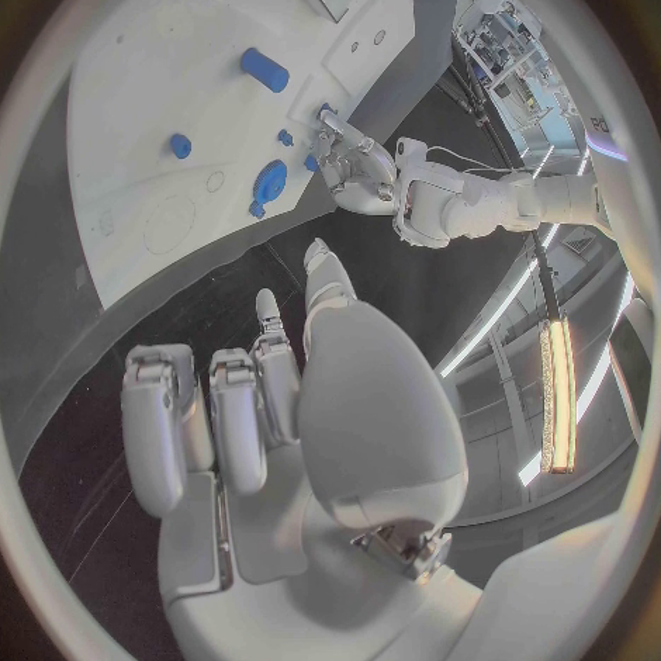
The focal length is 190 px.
From where this photo was taken, how far away is the point at 217,289? Reply in plain English. The camera sees the point at 217,289 at a depth of 73.5 cm.
Next: the point at 251,269 or the point at 435,317, which is closer to the camera? Reply in plain English. Checking the point at 251,269 against the point at 435,317, the one with less depth is the point at 251,269.
what depth is the point at 326,118 at
Reply in plain English. In camera coordinates, the point at 326,118 has a depth of 19.6 cm.
Depth reading at the point at 283,265? Reply in plain English. The depth at the point at 283,265 is 104.5 cm.
Give the 3D distance separating the point at 326,118 and the point at 383,277. Reply in plain English. The vector from the point at 326,118 to the point at 383,277 has a length of 89.8 cm.
